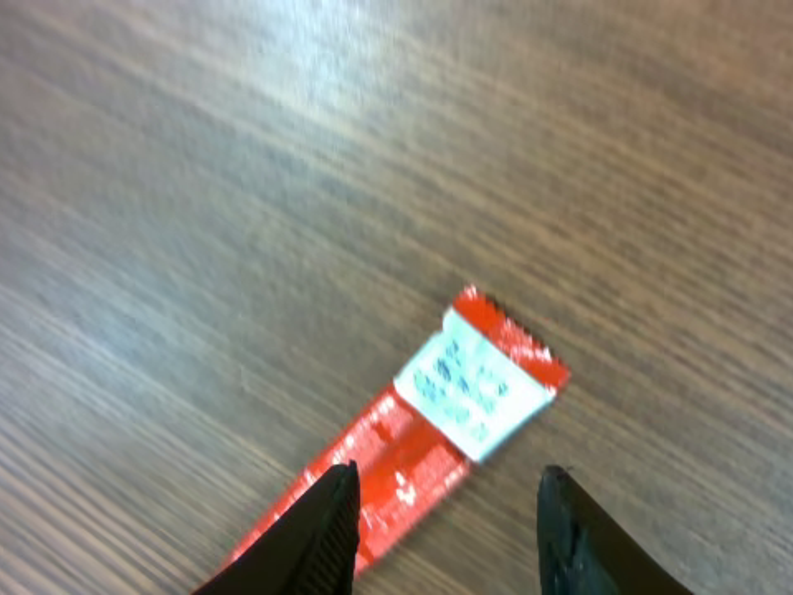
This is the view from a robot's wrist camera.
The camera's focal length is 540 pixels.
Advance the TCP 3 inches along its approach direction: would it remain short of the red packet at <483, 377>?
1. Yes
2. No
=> 2.
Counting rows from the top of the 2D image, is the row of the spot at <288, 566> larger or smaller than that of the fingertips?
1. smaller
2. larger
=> 2.
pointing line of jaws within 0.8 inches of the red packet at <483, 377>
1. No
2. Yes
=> 2.
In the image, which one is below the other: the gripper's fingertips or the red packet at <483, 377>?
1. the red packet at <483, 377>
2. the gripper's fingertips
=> 2.
